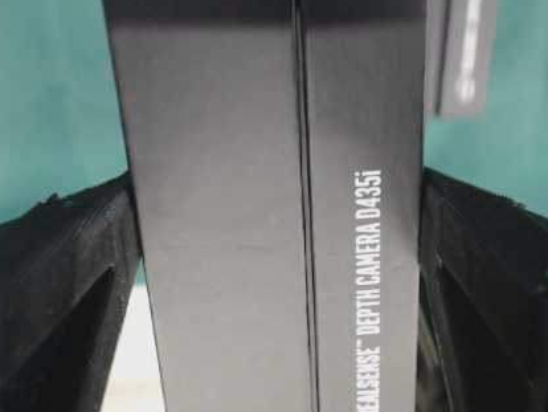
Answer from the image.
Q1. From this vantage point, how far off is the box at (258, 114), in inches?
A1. 5.7in.

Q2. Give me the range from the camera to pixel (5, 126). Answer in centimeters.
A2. 44.2cm.

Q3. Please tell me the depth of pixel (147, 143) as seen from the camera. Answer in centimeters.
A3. 14.8cm.

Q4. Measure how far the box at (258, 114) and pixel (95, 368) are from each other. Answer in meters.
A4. 0.051m.

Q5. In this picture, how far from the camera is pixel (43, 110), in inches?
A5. 17.2in.

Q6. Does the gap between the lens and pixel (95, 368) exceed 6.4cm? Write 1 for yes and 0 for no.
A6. 1

